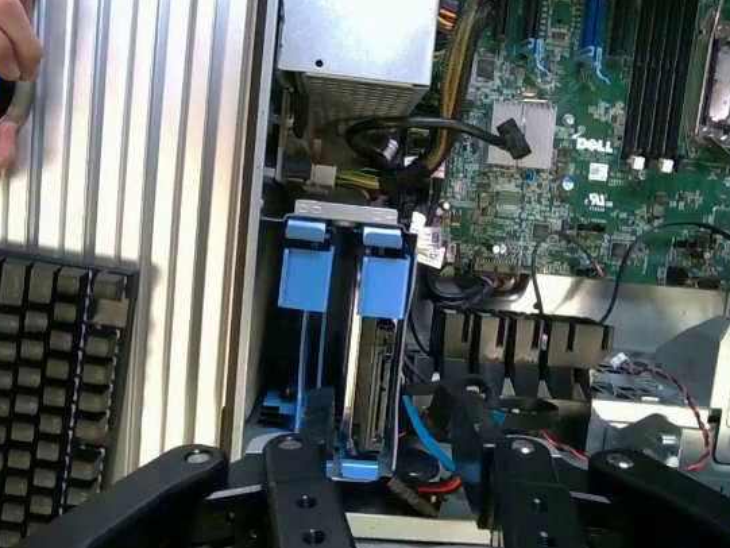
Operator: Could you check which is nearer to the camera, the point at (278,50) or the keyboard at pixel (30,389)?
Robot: the point at (278,50)
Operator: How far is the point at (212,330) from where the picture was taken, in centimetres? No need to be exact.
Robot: It's 39 centimetres away.
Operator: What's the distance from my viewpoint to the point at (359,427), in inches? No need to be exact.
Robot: It's about 10 inches away.
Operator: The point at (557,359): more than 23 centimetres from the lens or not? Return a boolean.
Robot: true
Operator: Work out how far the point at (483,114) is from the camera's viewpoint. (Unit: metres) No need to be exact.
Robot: 0.36 metres, roughly.
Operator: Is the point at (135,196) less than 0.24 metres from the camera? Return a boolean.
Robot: false
